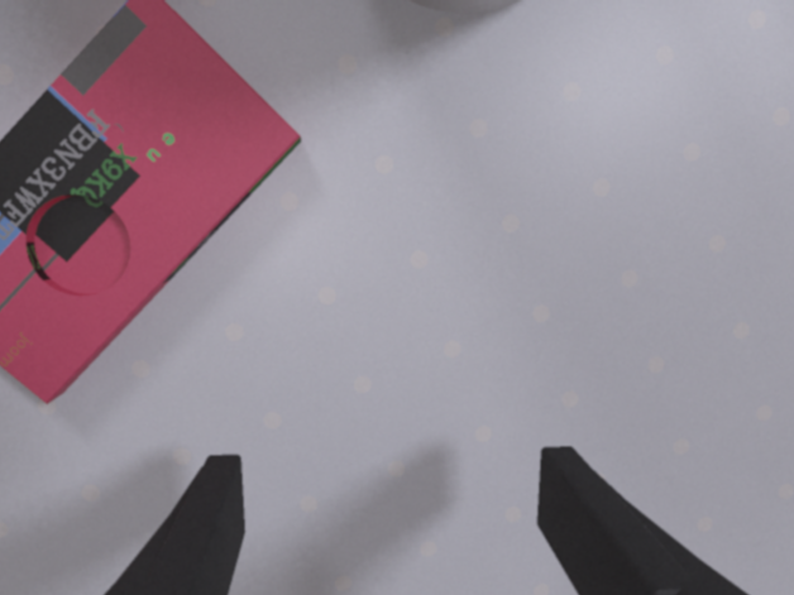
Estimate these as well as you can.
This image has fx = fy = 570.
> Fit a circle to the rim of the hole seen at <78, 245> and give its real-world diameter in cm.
2.3
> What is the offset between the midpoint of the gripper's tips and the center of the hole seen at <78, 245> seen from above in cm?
8.7
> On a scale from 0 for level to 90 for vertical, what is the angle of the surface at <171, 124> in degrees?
0
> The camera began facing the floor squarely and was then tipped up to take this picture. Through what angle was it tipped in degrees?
11
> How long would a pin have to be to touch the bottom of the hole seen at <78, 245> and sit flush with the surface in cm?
0.4
